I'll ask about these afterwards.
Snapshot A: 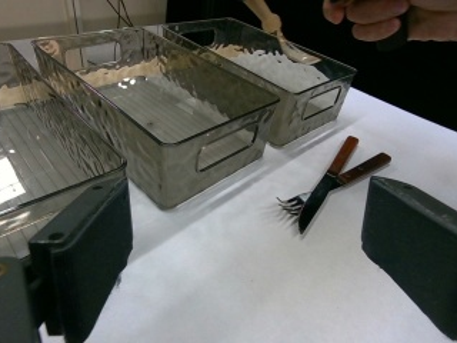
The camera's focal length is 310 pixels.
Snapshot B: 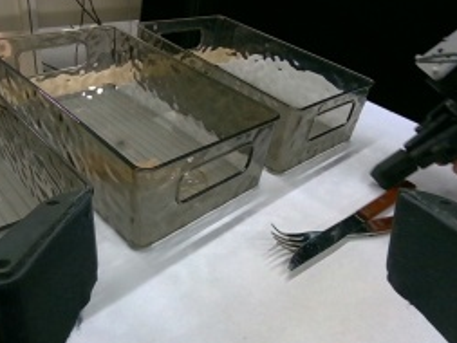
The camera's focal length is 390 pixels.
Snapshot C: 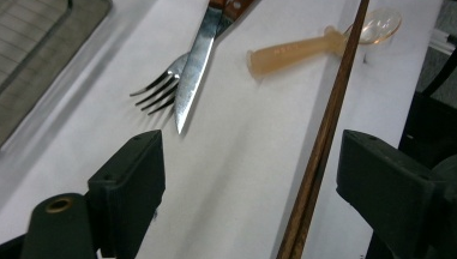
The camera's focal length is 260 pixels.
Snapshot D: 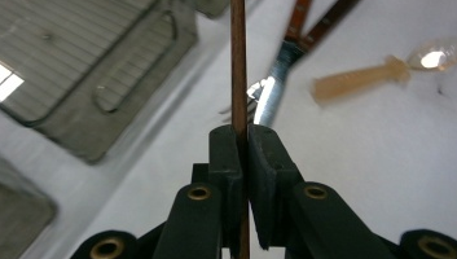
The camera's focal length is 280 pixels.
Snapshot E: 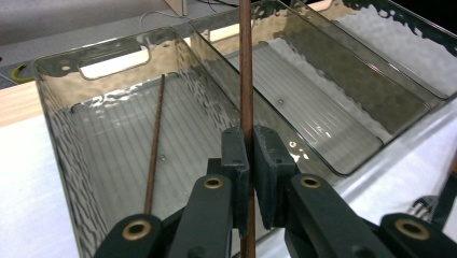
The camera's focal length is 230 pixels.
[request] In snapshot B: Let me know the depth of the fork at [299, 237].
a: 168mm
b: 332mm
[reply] b
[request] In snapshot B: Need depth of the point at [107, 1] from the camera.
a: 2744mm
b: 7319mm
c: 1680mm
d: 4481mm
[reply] c
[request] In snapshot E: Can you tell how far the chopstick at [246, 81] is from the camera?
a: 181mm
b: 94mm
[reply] b
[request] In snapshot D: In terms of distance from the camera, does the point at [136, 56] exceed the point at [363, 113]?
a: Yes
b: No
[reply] b
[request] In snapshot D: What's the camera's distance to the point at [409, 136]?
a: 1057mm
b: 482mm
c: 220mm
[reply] c
